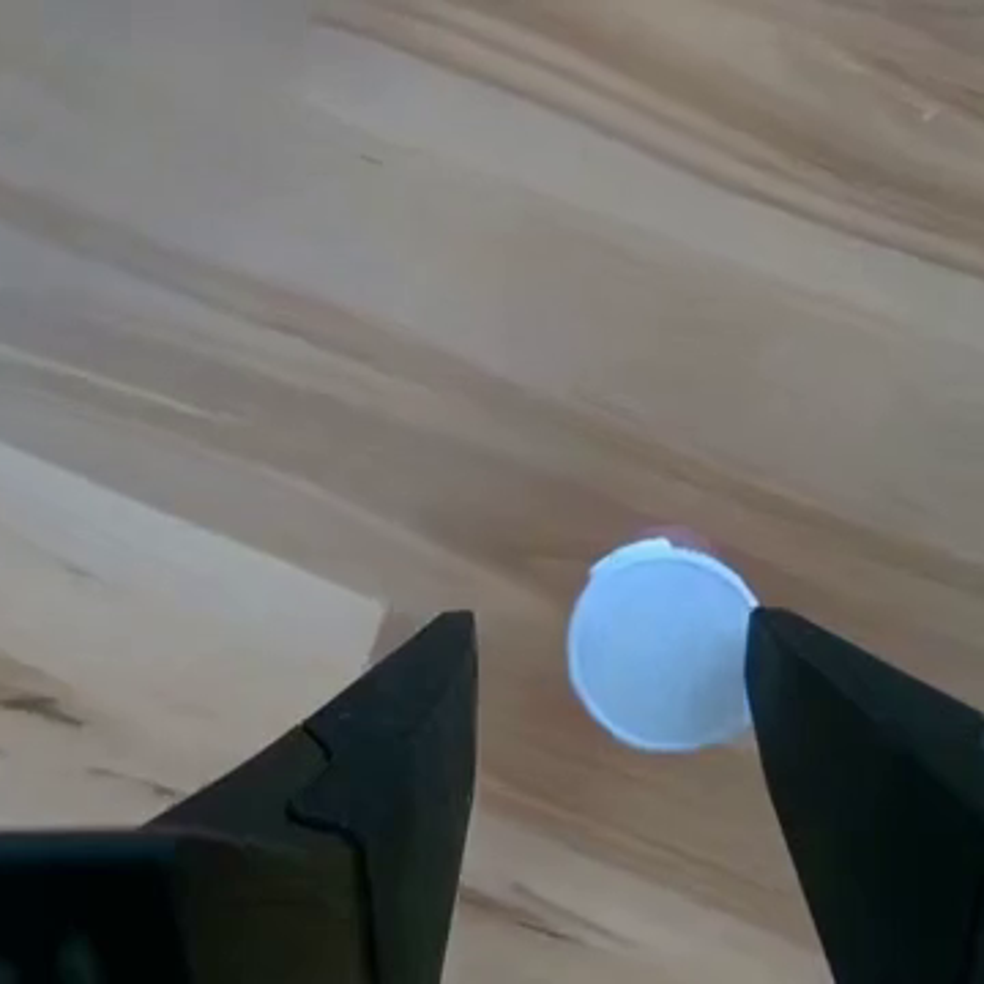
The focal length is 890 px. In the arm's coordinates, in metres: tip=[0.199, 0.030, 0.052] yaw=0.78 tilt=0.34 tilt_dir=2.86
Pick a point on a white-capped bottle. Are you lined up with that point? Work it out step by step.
White-capped bottle: pixel (662, 649)
Spot straight below the gripper: (636, 620)
Gap right in the picture: about 0.003 m
Gap up in the picture: about -0.004 m
Picture right, in the arm's axes = (cos(yaw), sin(yaw)) = (cos(0.78), sin(0.78)) = (0.711, 0.703)
Picture up, in the arm's axes = (-sin(yaw), cos(yaw)) = (-0.703, 0.711)
Move = gap right * picture right + gap up * picture up = 0.003 * (0.711, 0.703) + (-0.004) * (-0.703, 0.711) = (0.005, -0.001) m
Target = tip + move = (0.199, 0.030) + (0.005, -0.001) = (0.204, 0.029) m
Distance to move = sqrt(0.005^2 + (-0.001)^2) = 0.005 m
Lined up (within 0.02 m)? 0.005 < 0.02, so yes
